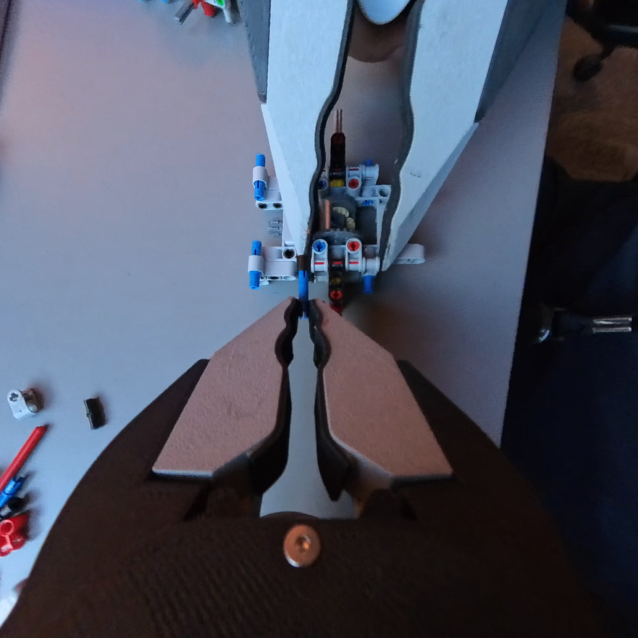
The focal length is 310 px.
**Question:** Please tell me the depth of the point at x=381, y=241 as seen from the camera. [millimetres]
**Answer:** 147 mm

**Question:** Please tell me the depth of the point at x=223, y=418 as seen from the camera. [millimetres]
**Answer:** 74 mm

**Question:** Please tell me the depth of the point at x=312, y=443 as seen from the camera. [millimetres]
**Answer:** 155 mm

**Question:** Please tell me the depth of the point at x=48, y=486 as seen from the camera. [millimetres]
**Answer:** 149 mm

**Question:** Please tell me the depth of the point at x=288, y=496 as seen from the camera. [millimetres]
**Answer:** 150 mm

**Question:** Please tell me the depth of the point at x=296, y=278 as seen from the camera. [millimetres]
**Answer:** 173 mm

